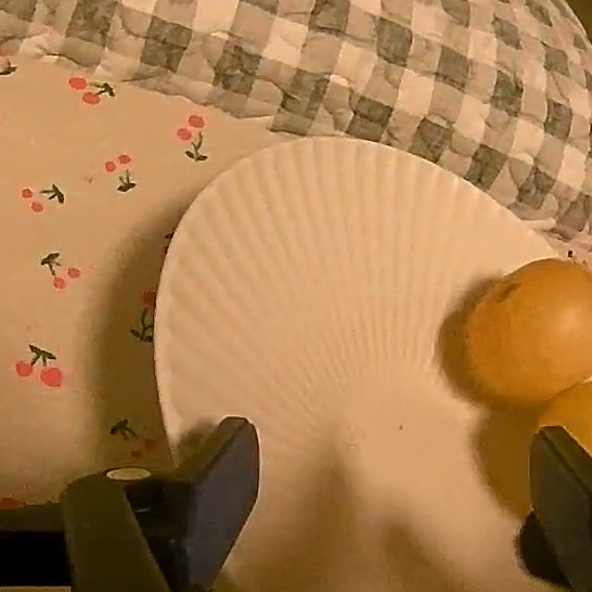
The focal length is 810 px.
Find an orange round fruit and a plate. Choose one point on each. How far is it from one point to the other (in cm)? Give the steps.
Orange round fruit: pixel (540, 329), depth ≈ 24.9 cm
Plate: pixel (318, 274), depth ≈ 24.6 cm
Offset in the image plane ≈ 7.1 cm
Depth offset = 24.9 − 24.6 = 0.3 cm
Total distance = √(offset in the image plane² + depth offset²) = √(7.1² + 0.3²) = 7.1 cm
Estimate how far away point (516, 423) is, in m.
0.28
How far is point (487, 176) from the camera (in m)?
0.37
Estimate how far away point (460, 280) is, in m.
0.29
